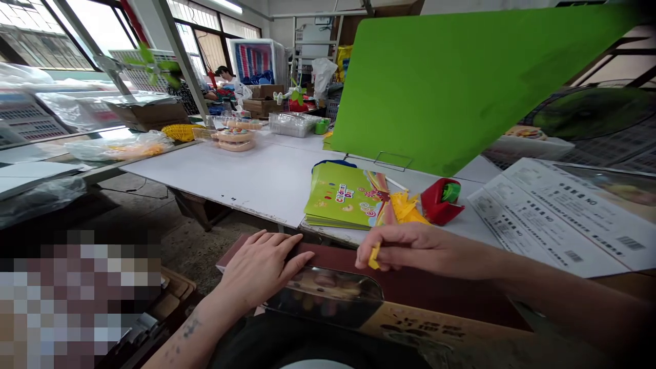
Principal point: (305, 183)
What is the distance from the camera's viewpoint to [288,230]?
68.4 centimetres

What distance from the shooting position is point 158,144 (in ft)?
2.509

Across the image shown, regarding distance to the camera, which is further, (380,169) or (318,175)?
(380,169)

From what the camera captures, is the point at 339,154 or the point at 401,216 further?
the point at 339,154

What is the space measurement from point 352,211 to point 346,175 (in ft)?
0.785

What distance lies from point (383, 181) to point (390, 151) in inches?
9.32

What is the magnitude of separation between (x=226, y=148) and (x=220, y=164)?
0.641 ft

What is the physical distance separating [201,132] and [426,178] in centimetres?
110.2

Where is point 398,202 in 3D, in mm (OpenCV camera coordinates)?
(321, 86, 550)

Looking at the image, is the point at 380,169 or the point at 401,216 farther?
the point at 380,169

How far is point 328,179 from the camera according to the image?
629mm

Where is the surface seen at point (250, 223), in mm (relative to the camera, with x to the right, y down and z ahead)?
(-408, 396, 1197)

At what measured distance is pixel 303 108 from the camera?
176.7 cm

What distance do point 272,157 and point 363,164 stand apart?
17.62 inches

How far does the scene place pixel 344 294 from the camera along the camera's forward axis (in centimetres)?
26.9

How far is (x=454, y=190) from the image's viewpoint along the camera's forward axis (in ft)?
1.596

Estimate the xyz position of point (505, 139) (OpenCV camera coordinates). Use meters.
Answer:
(1.330, -0.388, 1.054)

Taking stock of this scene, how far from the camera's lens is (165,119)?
106.8 cm

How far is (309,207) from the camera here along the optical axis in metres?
0.491

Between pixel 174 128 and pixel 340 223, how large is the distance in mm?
1098

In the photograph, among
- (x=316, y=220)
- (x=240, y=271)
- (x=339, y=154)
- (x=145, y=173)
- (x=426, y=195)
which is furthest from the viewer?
(x=339, y=154)

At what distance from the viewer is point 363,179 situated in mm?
645

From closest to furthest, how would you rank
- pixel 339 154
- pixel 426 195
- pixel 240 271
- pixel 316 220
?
pixel 240 271 < pixel 316 220 < pixel 426 195 < pixel 339 154
